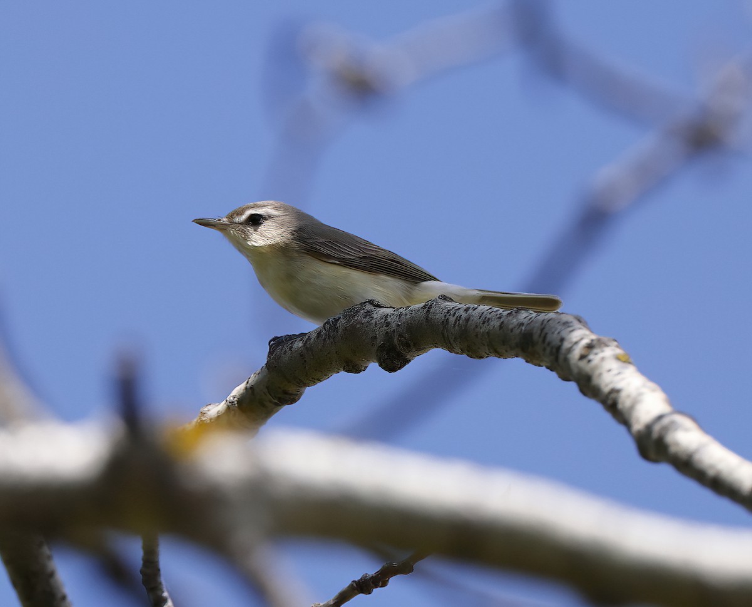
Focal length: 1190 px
Relative to the camera, the bird at (341, 267) sits at a depth of 37.1 centimetres.
Along the camera's viewing axis, the surface at (214, 465) is 17.1 centimetres out.
The camera is separated from the surface at (143, 425) by 16.8 centimetres.
The depth of the surface at (261, 227) is 39.6 centimetres.
A string stretched from the bird at (341, 267) to the surface at (368, 501) would measure 20.1 centimetres.
The direct distance between the surface at (214, 465) and the surface at (143, 425) works out to 1.2 centimetres.
The distance between the camera and the surface at (368, 501) comes out to 17.3 centimetres.
